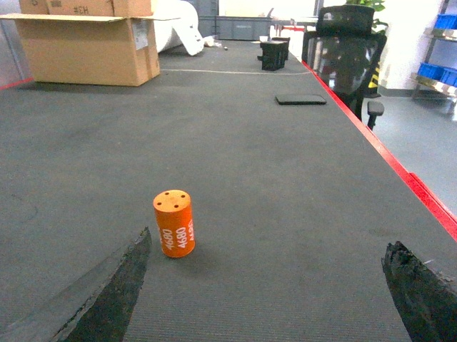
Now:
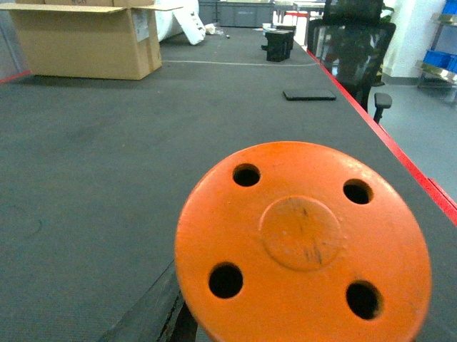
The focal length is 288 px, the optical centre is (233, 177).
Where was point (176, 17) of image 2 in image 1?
[175, 30]
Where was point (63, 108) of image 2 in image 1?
[62, 111]
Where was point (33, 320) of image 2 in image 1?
[26, 292]
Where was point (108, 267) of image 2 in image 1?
[99, 247]
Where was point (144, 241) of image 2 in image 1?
[134, 226]
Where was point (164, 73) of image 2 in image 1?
[162, 80]
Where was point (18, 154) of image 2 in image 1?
[18, 150]
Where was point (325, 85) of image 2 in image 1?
[316, 91]
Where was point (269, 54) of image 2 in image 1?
[264, 64]
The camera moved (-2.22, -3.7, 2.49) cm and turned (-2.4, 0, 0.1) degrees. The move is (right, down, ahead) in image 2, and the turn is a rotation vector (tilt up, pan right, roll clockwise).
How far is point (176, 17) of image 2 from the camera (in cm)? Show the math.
Match in image 1: (175, 30)
Lens distortion: small
Without the rotation = (175, 30) rotated by (2.4, 0, -0.1) degrees = (173, 15)
Parallax in x = 173 - 176 = -3 px, too small to triangulate
Estimated depth ≈ 177.0 cm
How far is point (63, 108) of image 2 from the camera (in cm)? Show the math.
Match in image 1: (62, 111)
Lens distortion: small
Without the rotation = (62, 111) rotated by (2.4, 0, -0.1) degrees = (60, 98)
Parallax in y = 98 - 108 = -10 px
Pixels from centre = 98 - 177 = -79 px
Depth = (focal length * move down - pixels from centre * move ahead) / parallax = (288 * (-3.7) - (-79) * 2.49) / (-10) = (-1065.6 - (-196.71)) / (-10) = -868.89 / (-10) = 86.9 cm
